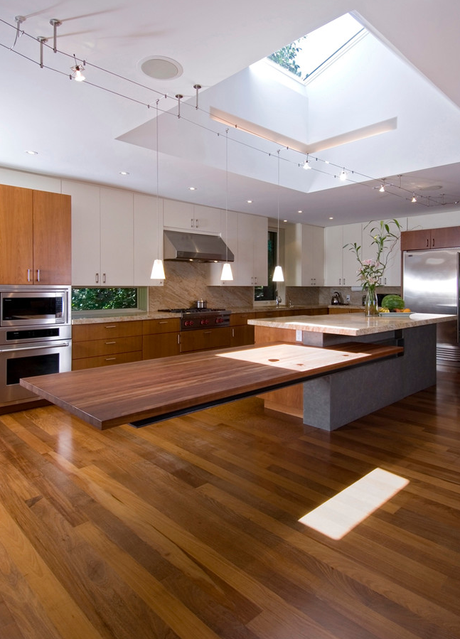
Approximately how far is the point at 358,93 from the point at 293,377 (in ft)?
11.8

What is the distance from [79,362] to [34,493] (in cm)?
214

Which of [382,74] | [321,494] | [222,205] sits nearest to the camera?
[321,494]

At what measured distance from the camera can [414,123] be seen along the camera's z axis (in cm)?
412

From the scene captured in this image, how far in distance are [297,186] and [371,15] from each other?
2.93 m

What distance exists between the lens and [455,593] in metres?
1.58

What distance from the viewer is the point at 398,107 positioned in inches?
163

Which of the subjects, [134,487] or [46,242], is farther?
[46,242]

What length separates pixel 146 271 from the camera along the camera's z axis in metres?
5.27

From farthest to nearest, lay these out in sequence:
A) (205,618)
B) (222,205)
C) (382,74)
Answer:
1. (222,205)
2. (382,74)
3. (205,618)

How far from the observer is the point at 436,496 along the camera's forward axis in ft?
7.62

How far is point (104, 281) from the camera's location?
16.0 feet

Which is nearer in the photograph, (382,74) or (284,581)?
(284,581)

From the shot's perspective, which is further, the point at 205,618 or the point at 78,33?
the point at 78,33

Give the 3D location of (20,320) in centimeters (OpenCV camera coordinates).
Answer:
(-205, 1, 400)

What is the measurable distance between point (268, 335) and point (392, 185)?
2.45 m

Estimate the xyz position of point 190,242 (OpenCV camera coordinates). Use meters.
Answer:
(-0.54, -1.04, 5.51)

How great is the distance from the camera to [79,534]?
199cm

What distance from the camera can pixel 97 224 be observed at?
4.79 meters

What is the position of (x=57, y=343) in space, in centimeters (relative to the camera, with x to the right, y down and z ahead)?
(-178, 25, 422)

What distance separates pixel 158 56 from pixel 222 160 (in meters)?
1.91

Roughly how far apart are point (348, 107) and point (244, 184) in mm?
1375

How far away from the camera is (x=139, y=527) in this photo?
2046 mm
